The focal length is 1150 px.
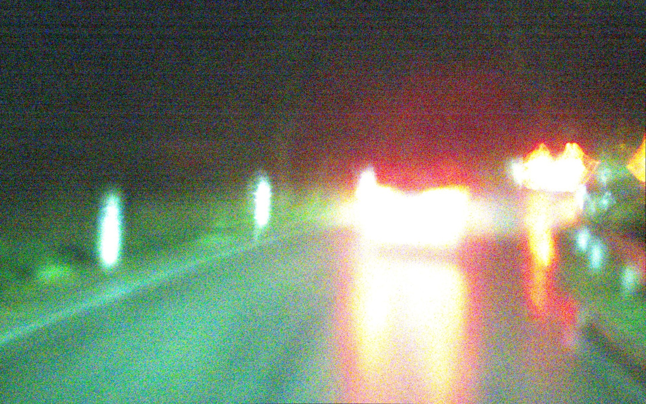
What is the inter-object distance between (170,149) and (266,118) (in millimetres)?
10206

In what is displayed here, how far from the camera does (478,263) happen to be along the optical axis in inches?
756

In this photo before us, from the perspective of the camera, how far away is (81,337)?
10.8m

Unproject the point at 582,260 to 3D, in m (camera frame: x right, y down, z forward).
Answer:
(4.40, 1.05, 19.41)

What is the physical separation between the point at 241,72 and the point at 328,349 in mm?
28036

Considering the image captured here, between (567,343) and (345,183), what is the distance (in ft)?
112

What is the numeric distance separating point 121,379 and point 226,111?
89.5 feet

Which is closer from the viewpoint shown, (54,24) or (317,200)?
(54,24)

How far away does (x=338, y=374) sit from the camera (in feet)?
29.6

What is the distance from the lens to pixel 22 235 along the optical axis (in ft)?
105

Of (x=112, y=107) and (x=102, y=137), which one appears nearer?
(x=102, y=137)

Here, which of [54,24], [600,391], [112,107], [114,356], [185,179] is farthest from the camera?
[54,24]

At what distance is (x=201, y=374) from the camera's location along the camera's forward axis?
8908mm

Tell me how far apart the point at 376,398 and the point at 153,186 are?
24.0m

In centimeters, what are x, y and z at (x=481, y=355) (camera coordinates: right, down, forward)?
(141, 137, 1012)

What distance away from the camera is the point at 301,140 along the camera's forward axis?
42087 millimetres

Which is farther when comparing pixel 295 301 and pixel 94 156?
pixel 94 156

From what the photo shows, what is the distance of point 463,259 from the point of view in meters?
19.3

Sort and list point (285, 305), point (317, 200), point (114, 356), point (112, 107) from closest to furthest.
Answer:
point (114, 356) → point (285, 305) → point (112, 107) → point (317, 200)

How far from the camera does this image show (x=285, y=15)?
4036 cm

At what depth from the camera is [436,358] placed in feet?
32.6

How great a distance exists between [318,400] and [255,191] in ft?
92.8

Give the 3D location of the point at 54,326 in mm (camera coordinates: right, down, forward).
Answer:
(-2689, 1288, 11616)
